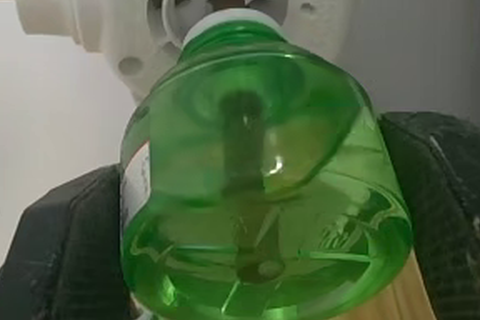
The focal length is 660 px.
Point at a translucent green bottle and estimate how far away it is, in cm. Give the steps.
Pixel: (264, 212)
Opposite edges: (124, 170), (392, 170)
Apparent span = 392 - 124 = 268 px
True span ≈ 3.9 cm
Depth = focal length · true span / apparent span = 660 · 3.9 / 268 = 9.6 cm
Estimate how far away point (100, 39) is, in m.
0.134
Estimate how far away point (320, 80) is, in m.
0.101
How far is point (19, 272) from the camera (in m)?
0.073
